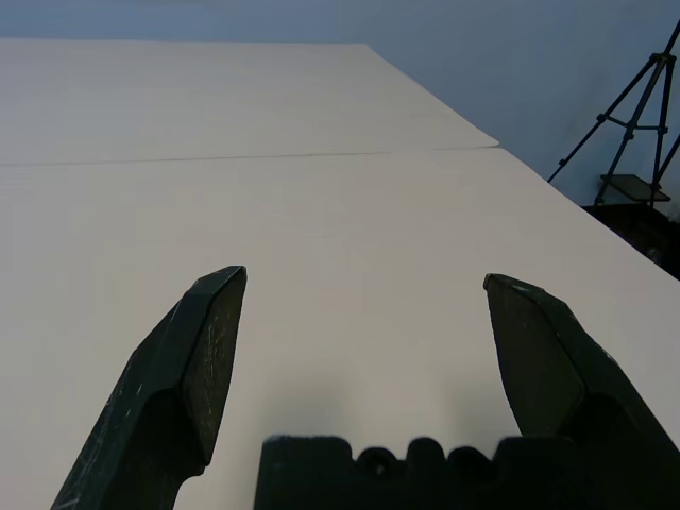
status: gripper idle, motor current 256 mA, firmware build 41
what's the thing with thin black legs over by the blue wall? a tripod
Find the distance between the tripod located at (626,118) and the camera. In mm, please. 1543 mm
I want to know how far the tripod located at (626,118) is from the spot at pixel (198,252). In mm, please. 1813 mm
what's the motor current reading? 256 mA
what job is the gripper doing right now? none that i can see, it's open and empty
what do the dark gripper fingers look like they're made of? probably plastic
